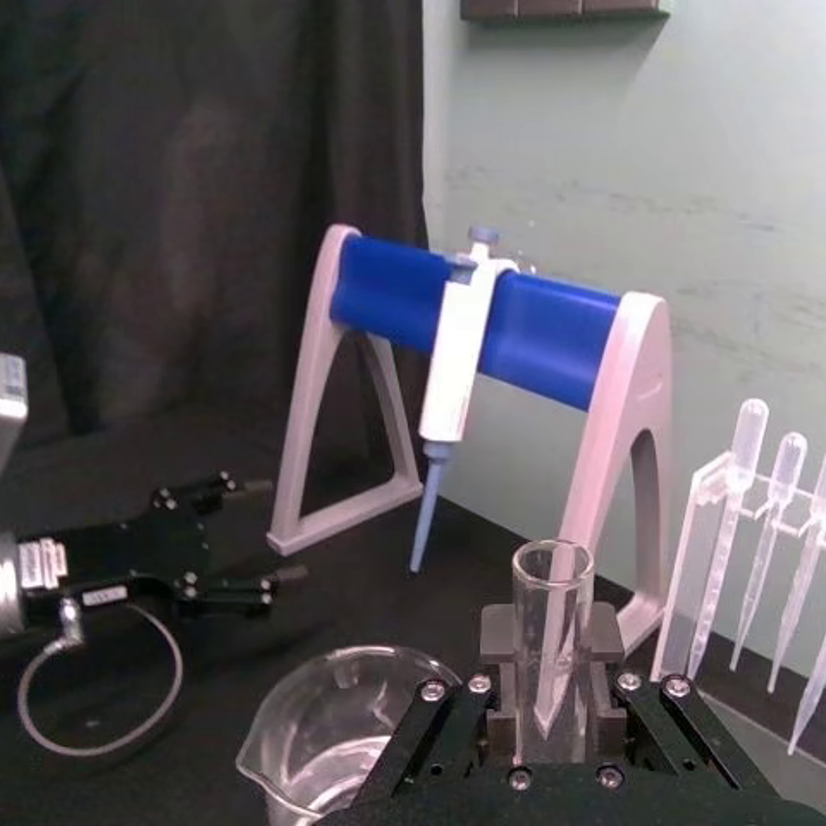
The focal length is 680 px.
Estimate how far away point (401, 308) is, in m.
0.492
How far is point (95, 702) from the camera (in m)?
0.432
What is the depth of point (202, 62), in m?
0.717
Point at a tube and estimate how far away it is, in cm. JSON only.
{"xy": [553, 568], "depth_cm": 15.0}
